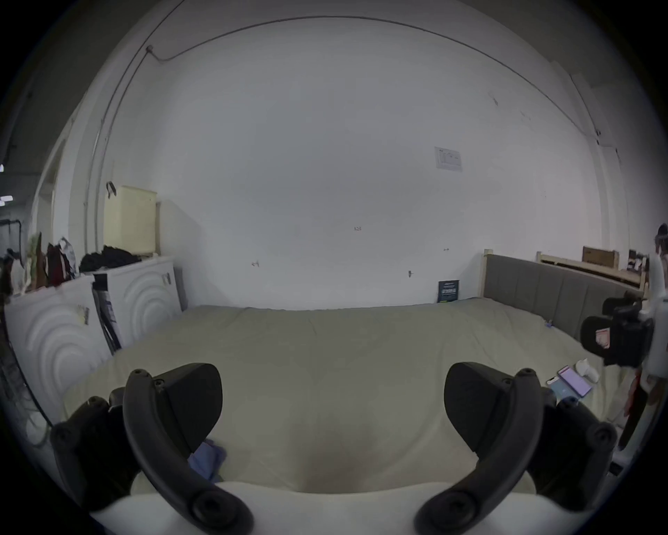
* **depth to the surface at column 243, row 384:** 0.48 meters
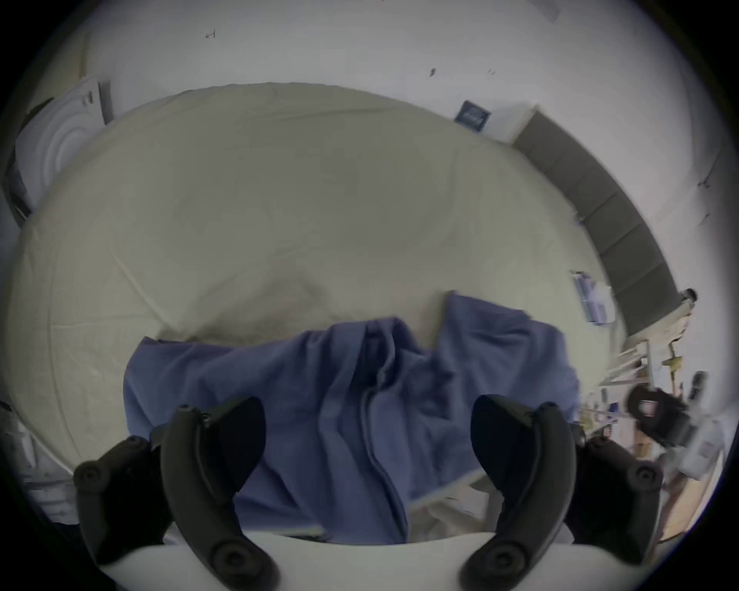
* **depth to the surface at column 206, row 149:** 0.22 meters
